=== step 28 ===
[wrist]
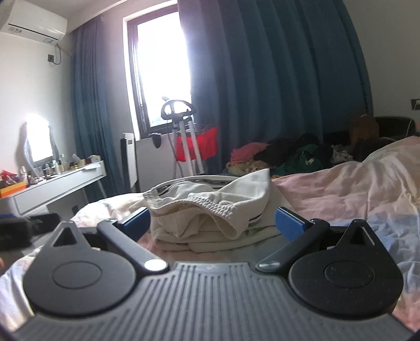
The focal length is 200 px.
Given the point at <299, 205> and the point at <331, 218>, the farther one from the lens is the point at <299, 205>.
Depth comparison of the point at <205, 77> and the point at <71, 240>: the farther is the point at <205, 77>.
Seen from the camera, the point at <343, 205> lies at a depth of 404 mm.
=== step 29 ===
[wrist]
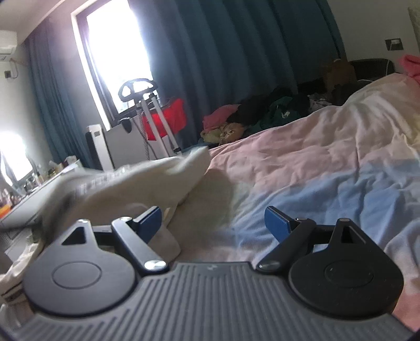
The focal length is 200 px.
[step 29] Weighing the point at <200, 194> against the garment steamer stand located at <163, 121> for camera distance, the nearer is the point at <200, 194>.
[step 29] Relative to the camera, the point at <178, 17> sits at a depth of 1252 mm.
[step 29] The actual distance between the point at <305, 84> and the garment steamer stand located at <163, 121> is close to 1127 mm.
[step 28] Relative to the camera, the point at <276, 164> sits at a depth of 1264 mm.
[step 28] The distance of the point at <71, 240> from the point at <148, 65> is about 2208 mm.
